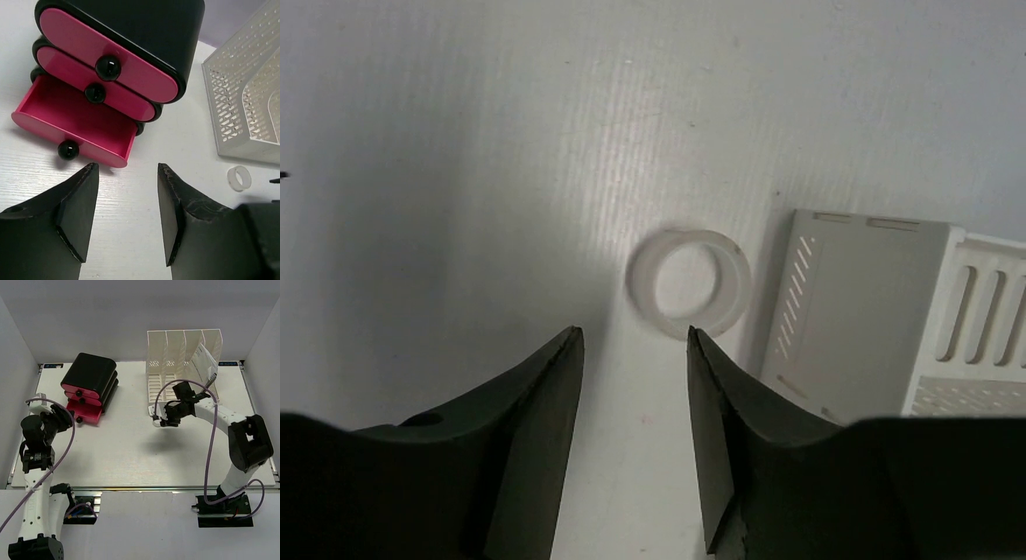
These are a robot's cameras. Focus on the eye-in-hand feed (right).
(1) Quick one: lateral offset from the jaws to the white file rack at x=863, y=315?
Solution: right by 8.8 centimeters
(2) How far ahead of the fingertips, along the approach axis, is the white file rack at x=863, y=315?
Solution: 2.2 centimeters
